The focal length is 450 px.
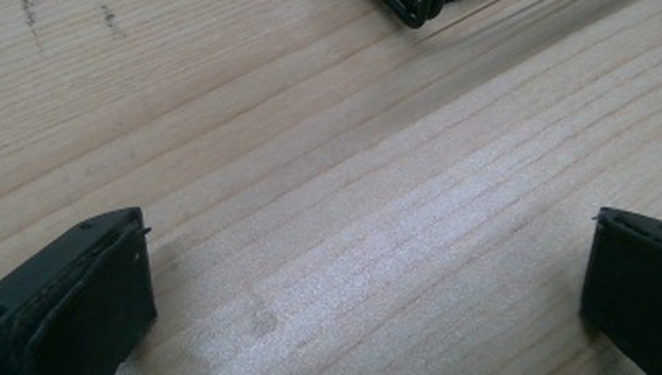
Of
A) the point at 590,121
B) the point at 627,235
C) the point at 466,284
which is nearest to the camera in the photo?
the point at 627,235

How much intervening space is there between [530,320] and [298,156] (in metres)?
0.06

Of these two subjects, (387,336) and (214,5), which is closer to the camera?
(387,336)

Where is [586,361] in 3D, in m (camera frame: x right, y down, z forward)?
(0.052, 0.036, 0.092)

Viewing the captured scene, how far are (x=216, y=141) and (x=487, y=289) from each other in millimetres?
74

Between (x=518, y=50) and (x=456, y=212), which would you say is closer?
(x=456, y=212)

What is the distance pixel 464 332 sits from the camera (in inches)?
3.72

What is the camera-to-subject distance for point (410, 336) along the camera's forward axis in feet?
0.31

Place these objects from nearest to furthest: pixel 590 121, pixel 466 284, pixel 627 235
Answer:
1. pixel 627 235
2. pixel 466 284
3. pixel 590 121

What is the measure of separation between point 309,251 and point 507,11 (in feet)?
0.31

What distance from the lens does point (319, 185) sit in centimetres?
11.0

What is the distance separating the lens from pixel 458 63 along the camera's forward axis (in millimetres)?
128

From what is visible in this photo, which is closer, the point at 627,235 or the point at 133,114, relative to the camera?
the point at 627,235

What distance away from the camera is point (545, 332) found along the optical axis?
0.10 m

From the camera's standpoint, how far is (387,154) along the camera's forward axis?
114mm

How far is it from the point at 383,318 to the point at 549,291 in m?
0.04

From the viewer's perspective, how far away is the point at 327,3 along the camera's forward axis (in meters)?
0.14

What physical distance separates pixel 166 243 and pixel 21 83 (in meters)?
0.07

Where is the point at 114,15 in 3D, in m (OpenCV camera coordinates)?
(-0.065, -0.052, 0.134)

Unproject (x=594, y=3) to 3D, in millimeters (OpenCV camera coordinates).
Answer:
(80, -56, 139)

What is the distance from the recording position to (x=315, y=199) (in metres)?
0.11

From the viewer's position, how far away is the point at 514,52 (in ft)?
0.43
